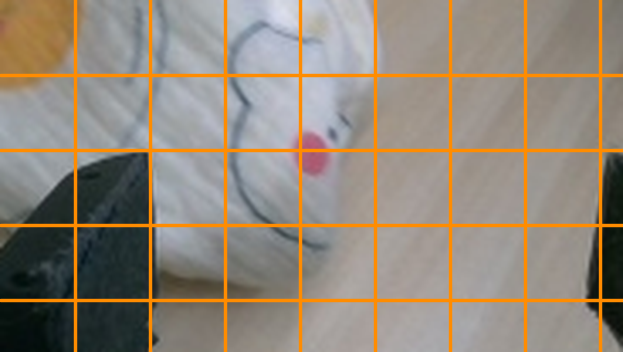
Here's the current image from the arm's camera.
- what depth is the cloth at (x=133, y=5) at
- 14.1 cm.
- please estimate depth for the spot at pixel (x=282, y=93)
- 14.6 cm.
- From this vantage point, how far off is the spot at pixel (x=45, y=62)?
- 14.5 cm.
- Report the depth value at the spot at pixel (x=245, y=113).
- 14.4 cm.
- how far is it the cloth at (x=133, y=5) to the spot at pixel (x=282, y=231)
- 5.4 cm.
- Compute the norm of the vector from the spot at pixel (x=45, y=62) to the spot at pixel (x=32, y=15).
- 1.1 cm.
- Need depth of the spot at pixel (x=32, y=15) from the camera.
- 14.8 cm.
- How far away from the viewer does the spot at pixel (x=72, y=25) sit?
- 14.6 cm.
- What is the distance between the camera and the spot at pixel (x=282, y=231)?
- 15.0 cm.
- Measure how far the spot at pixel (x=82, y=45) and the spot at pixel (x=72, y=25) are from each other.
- 0.5 cm.
